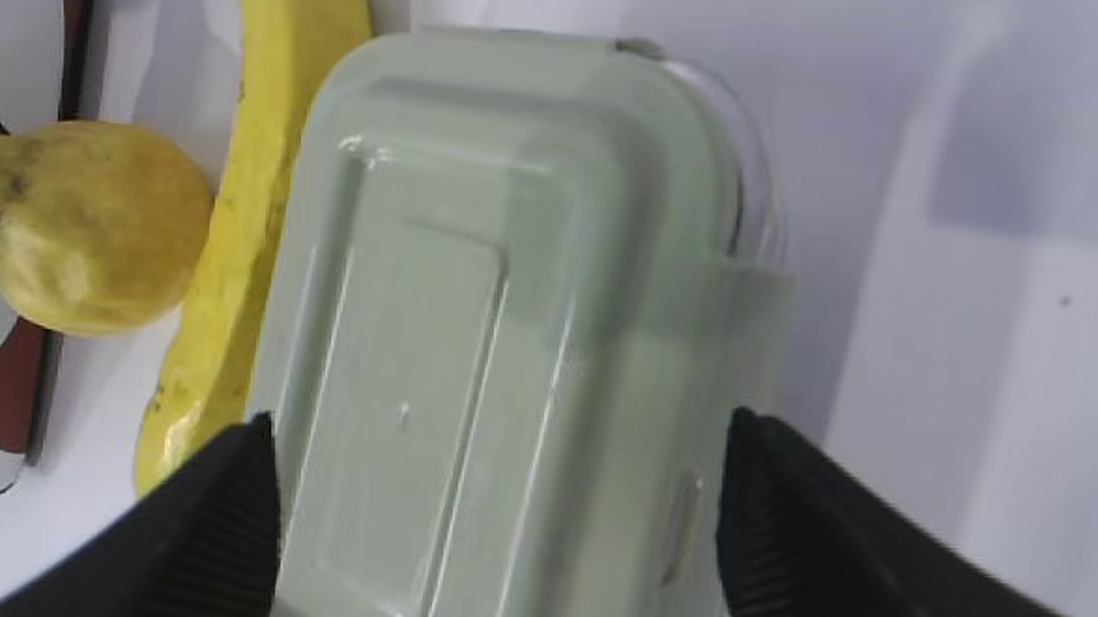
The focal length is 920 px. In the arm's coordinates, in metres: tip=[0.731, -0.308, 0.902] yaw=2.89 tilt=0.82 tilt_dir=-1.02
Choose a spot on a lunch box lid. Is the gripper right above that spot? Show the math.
Lunch box lid: at (500, 374)
Spot straight below the gripper: (614, 457)
Offset right in the image ≈ -0.021 m
Offset up in the image ≈ 0.013 m
Image right, in the arm's axes = (cos(yaw), sin(yaw)) = (cos(2.89), sin(2.89)) = (-0.969, 0.249)
Image up, in the arm's axes = (-sin(yaw), cos(yaw)) = (-0.249, -0.969)
Move = offset right × image right + offset up × image up = -0.021 × (-0.969, 0.249) + 0.013 × (-0.249, -0.969) = (0.017, -0.018) m
Goal = tip + move = (0.731, -0.308) + (0.017, -0.018) = (0.748, -0.326) m
Length of the move = √(0.017² + (-0.018)²) = 0.025 m
Lined up (within 0.02 m)? 0.025 ≥ 0.02, so no
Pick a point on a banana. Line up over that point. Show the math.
Banana: at (247, 225)
Spot straight below the gripper: (614, 457)
Offset right in the image ≈ -0.124 m
Offset up in the image ≈ 0.054 m
Image right, in the arm's axes = (cos(yaw), sin(yaw)) = (cos(2.89), sin(2.89)) = (-0.969, 0.249)
Image up, in the arm's axes = (-sin(yaw), cos(yaw)) = (-0.249, -0.969)
Move = offset right × image right + offset up × image up = -0.124 × (-0.969, 0.249) + 0.054 × (-0.249, -0.969) = (0.107, -0.083) m
Goal = tip + move = (0.731, -0.308) + (0.107, -0.083) = (0.838, -0.391) m
Length of the move = √(0.107² + (-0.083)²) = 0.135 m
Lined up to begin with (within 0.02 m)? 0.135 ≥ 0.02, so no
